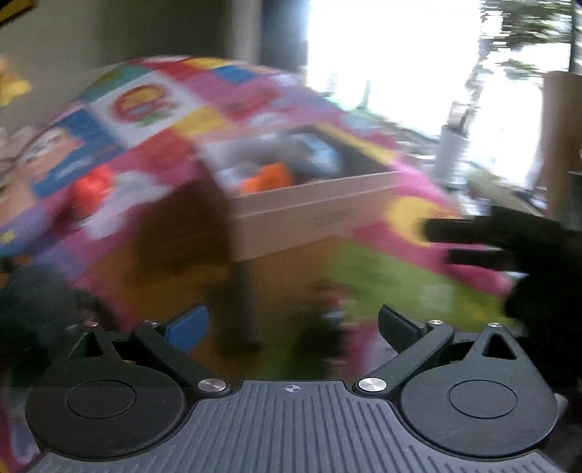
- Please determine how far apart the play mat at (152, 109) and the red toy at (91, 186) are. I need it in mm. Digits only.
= 263
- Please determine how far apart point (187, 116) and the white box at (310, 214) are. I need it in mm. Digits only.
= 383
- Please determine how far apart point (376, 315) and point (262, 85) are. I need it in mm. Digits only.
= 580
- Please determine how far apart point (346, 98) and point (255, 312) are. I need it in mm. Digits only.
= 3275
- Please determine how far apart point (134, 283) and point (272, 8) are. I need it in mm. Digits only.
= 1253
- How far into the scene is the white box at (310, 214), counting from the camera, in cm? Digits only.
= 24.4
